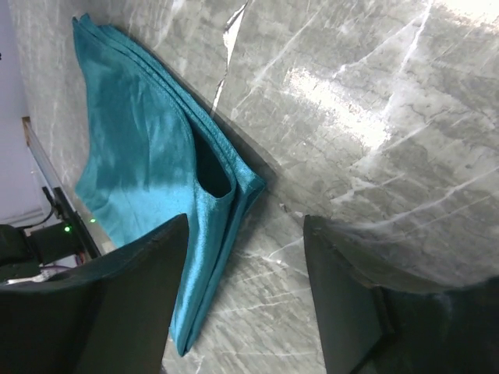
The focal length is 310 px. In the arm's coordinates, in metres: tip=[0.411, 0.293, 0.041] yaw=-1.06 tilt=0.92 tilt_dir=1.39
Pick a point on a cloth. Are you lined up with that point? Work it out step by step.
Cloth: pixel (161, 163)
Where the gripper would land if lowered straight down: (278, 209)
Gap right in the image ≈ -0.117 m
Gap up in the image ≈ 0.005 m
Image right, in the arm's axes = (cos(yaw), sin(yaw)) = (cos(-1.06), sin(-1.06)) = (0.489, -0.872)
Image up, in the arm's axes = (-sin(yaw), cos(yaw)) = (0.872, 0.489)
Move = gap right × image right + gap up × image up = -0.117 × (0.489, -0.872) + 0.005 × (0.872, 0.489) = (-0.053, 0.104) m
Goal = tip + move = (0.411, 0.293) + (-0.053, 0.104) = (0.358, 0.397) m
Length of the move = √((-0.053)² + 0.104²) = 0.117 m
Lined up (within 0.02 m)? 0.117 ≥ 0.02, so no
